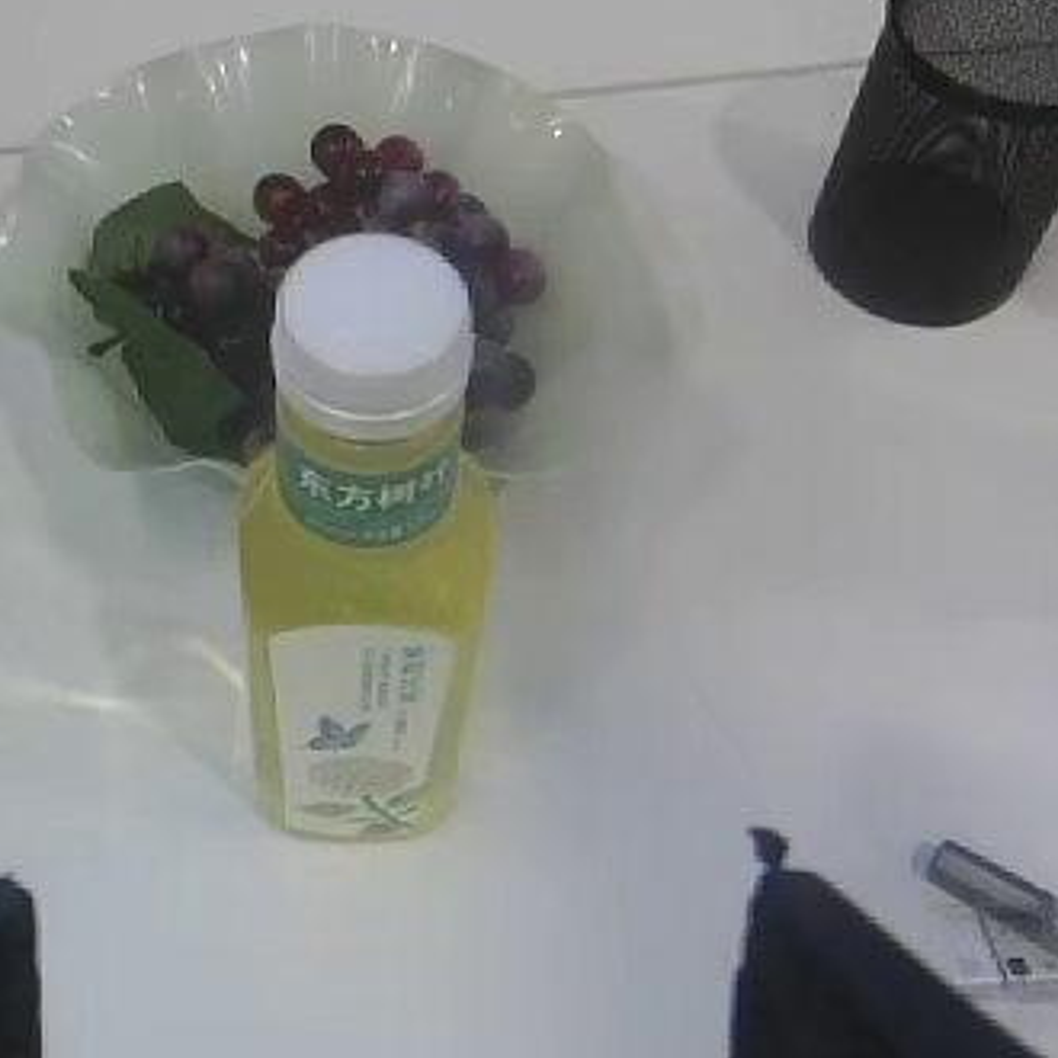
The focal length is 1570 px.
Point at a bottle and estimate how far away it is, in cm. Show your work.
Position in the image: (367, 504)
Edges: (242, 537), (492, 537)
Apparent size = 492 - 242 = 250 px
Physical size ~ 5.8 cm
Distance from the camera = focal length * physical size / apparent size = 1570 * 5.8 / 250 = 36.4 cm
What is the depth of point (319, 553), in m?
0.35
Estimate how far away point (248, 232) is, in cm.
58.2
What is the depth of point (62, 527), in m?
0.53
